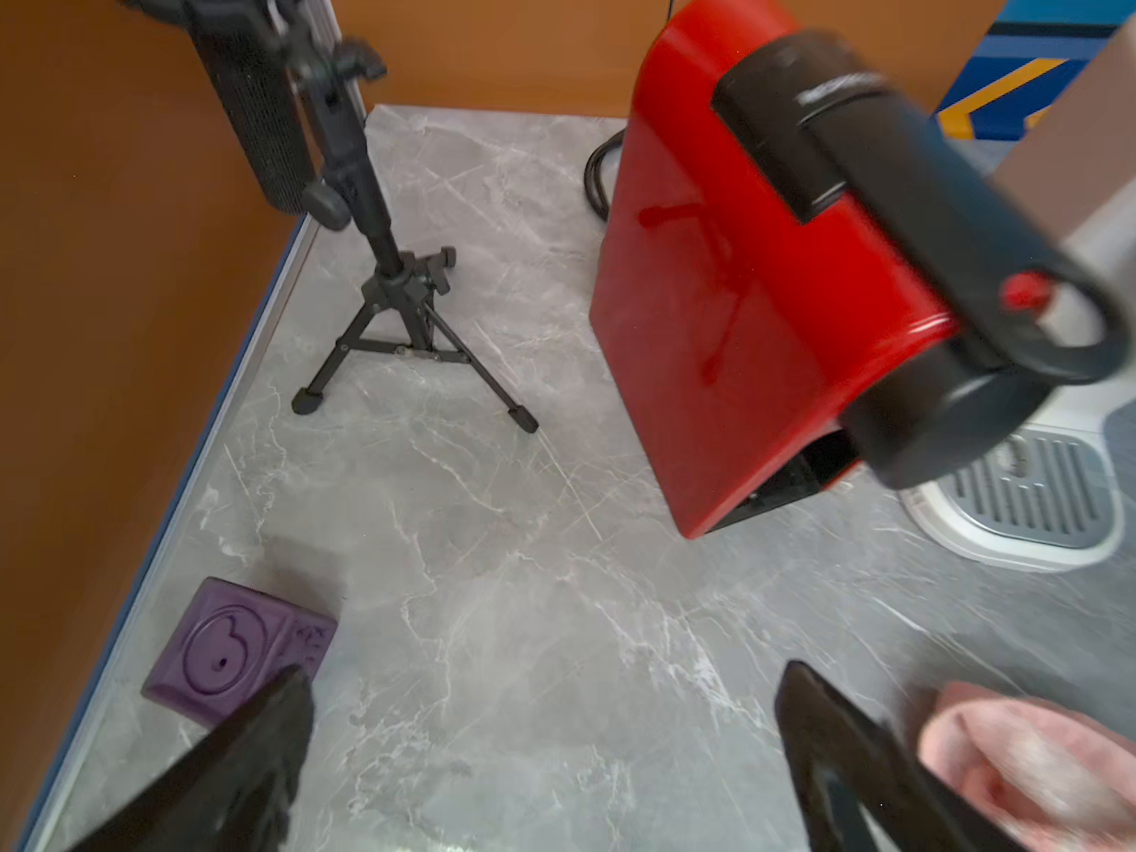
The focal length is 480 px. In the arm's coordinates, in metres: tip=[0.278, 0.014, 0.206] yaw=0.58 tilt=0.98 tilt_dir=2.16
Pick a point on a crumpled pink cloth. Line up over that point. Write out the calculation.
Crumpled pink cloth: pixel (1046, 768)
Going straight down, the gripper lands at: (551, 699)
Error right in the picture ≈ 0.256 m
Error up in the picture ≈ -0.030 m
Picture right, in the arm's axes = (cos(yaw), sin(yaw)) = (cos(0.58), sin(0.58)) = (0.836, 0.548)
Picture up, in the arm's axes = (-sin(yaw), cos(yaw)) = (-0.548, 0.836)
Move = error right * picture right + error up * picture up = 0.256 * (0.836, 0.548) + (-0.030) * (-0.548, 0.836) = (0.230, 0.115) m
Target = tip + move = (0.278, 0.014) + (0.230, 0.115) = (0.508, 0.129) m
Distance to move = sqrt(0.230^2 + 0.115^2) = 0.257 m
Lined up before moving (within 0.02 m)? 0.257 >= 0.02, so no
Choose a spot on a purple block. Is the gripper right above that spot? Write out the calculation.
Purple block: pixel (241, 647)
Going straight down, the gripper lands at: (551, 699)
Error right in the picture ≈ -0.147 m
Error up in the picture ≈ 0.020 m
Picture right, in the arm's axes = (cos(yaw), sin(yaw)) = (cos(0.58), sin(0.58)) = (0.836, 0.548)
Picture up, in the arm's axes = (-sin(yaw), cos(yaw)) = (-0.548, 0.836)
Move = error right * picture right + error up * picture up = -0.147 * (0.836, 0.548) + 0.020 * (-0.548, 0.836) = (-0.134, -0.064) m
Target = tip + move = (0.278, 0.014) + (-0.134, -0.064) = (0.144, -0.050) m
Distance to move = sqrt((-0.134)^2 + (-0.064)^2) = 0.148 m
Lined up (within 0.02 m)? 0.148 >= 0.02, so no
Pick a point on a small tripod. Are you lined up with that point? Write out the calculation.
Small tripod: pixel (390, 296)
Going straight down, the gripper lands at: (551, 699)
Error right in the picture ≈ -0.096 m
Error up in the picture ≈ 0.199 m
Picture right, in the arm's axes = (cos(yaw), sin(yaw)) = (cos(0.58), sin(0.58)) = (0.836, 0.548)
Picture up, in the arm's axes = (-sin(yaw), cos(yaw)) = (-0.548, 0.836)
Move = error right * picture right + error up * picture up = -0.096 * (0.836, 0.548) + 0.199 * (-0.548, 0.836) = (-0.189, 0.114) m
Target = tip + move = (0.278, 0.014) + (-0.189, 0.114) = (0.089, 0.128) m
Distance to move = sqrt((-0.189)^2 + 0.114^2) = 0.221 m
Lined up (within 0.02 m)? 0.221 >= 0.02, so no
